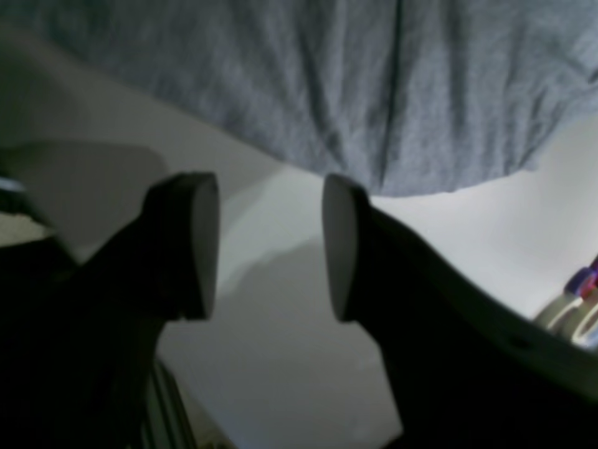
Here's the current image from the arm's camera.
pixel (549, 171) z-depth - 346mm.
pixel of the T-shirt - (344, 93)
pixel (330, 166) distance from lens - 183mm.
